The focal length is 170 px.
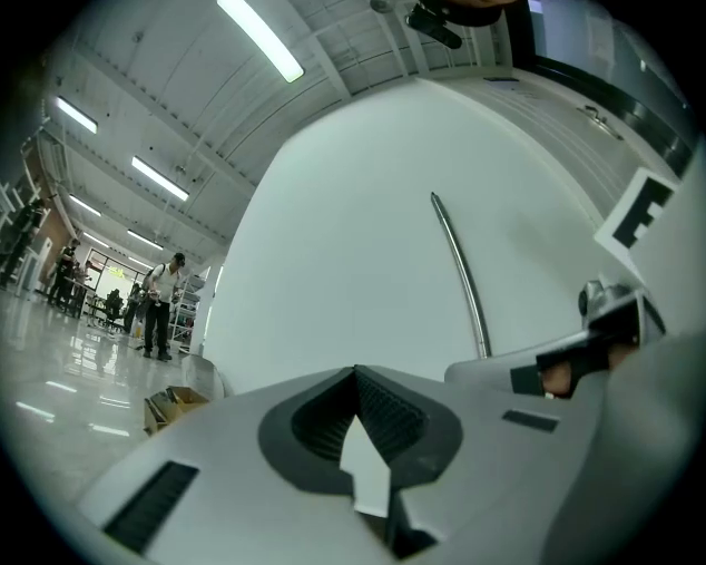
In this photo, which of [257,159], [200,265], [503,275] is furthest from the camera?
[200,265]

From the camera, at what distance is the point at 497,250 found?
255mm

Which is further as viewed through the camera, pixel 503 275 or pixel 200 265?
pixel 200 265

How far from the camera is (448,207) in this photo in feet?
1.09

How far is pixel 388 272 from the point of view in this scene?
34.3 cm

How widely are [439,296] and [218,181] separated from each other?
372.5 cm

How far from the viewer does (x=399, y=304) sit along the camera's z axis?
0.31 meters

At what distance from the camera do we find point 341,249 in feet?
1.40

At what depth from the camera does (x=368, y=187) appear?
0.48m

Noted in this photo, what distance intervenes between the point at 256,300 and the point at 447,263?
55.7 centimetres

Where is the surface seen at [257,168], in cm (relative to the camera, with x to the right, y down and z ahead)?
(-155.4, -185.3, 222.5)

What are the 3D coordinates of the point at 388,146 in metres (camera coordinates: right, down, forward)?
(0.135, -0.530, 0.542)

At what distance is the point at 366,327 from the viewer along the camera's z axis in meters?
0.32

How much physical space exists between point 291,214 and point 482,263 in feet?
2.13

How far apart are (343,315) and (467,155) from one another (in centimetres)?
57.1

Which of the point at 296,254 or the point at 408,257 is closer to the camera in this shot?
the point at 408,257

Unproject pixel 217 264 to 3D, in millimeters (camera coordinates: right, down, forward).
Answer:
(-3436, -453, 3603)

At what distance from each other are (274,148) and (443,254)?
2.87m

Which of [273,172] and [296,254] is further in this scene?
[273,172]

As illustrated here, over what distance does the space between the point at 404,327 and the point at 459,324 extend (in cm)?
9.3

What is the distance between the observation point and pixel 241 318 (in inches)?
20.84

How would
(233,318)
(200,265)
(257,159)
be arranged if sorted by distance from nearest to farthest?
1. (233,318)
2. (257,159)
3. (200,265)

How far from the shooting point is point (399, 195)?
1.348 feet
